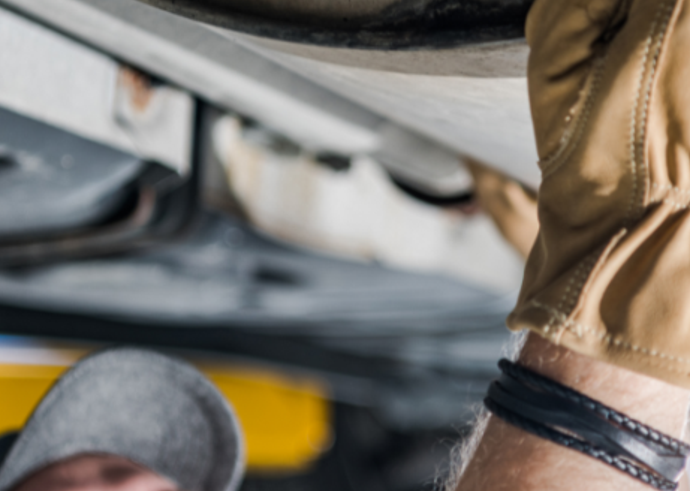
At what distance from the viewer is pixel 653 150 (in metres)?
0.58

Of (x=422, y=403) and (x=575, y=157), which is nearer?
(x=575, y=157)

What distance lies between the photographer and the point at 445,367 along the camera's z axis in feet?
8.09

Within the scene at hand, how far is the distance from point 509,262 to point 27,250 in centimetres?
62

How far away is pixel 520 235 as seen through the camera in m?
1.13

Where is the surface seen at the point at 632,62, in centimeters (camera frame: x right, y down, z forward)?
(14, -9, 57)

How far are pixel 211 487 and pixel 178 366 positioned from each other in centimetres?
18

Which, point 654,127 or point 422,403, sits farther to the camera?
point 422,403

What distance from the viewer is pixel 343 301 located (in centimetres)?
173

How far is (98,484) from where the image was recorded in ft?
4.08

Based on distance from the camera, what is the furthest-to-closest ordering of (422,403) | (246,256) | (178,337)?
(422,403) > (178,337) > (246,256)

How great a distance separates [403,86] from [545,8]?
172 millimetres

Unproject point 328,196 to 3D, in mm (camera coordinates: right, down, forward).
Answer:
(-17, -52, 1305)

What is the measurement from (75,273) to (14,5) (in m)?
0.70

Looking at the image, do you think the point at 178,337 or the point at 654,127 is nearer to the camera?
the point at 654,127

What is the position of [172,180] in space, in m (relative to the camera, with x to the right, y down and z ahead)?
(-0.17, -0.06, 1.20)

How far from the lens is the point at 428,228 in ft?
4.81

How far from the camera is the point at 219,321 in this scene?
6.56 ft

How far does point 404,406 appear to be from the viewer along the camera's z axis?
8.73 ft

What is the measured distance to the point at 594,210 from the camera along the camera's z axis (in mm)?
599

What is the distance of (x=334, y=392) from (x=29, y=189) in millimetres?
1512

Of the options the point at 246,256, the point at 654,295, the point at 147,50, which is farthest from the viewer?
the point at 246,256

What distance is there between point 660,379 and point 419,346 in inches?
64.6
